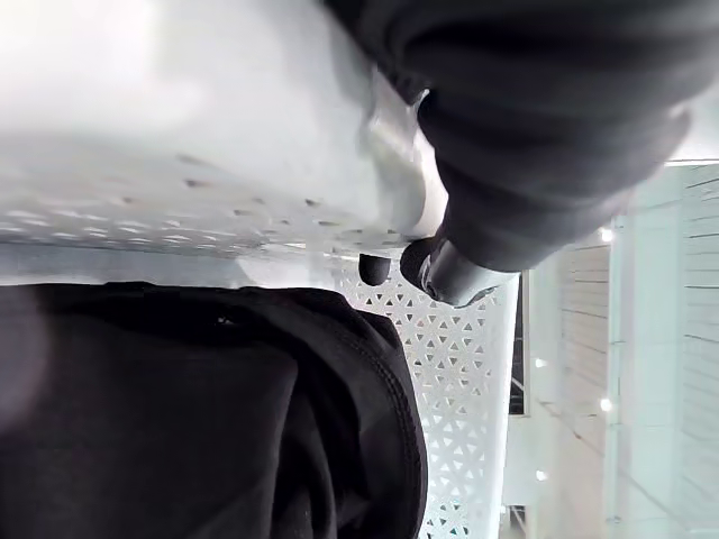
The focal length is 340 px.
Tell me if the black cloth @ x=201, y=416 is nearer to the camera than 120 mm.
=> Yes
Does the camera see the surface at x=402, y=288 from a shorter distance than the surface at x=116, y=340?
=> No
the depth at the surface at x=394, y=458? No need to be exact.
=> I'd say 133 mm.
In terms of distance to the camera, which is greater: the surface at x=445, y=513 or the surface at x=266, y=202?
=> It would be the surface at x=445, y=513.
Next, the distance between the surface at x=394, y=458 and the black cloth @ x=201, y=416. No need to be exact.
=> It's about 79 mm.
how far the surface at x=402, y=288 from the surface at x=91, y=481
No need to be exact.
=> Around 194 mm, point to point.
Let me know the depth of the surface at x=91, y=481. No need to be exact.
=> That's 70 mm.
